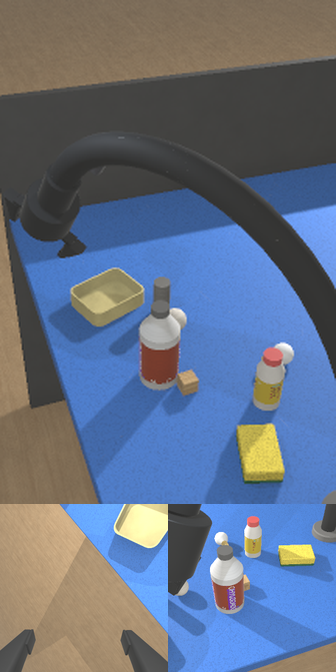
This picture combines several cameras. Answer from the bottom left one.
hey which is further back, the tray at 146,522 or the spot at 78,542 spot at 78,542
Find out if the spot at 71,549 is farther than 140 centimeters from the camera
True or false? false
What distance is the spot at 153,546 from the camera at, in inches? 10.2
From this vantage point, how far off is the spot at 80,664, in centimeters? 139.0
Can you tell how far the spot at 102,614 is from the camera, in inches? 43.9
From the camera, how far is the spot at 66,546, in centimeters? 109.7
